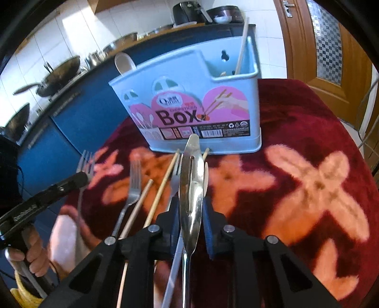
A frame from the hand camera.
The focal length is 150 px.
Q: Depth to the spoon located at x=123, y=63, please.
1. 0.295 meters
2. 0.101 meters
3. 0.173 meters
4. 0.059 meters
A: 3
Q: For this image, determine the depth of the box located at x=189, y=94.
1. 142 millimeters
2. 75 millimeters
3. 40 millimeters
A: 1
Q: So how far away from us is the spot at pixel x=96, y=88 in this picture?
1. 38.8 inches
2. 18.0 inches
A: 2
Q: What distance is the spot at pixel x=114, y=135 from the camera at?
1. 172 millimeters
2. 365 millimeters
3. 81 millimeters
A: 2
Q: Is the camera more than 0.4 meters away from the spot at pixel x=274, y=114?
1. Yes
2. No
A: 2
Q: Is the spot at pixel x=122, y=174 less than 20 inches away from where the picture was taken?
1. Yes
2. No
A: 1
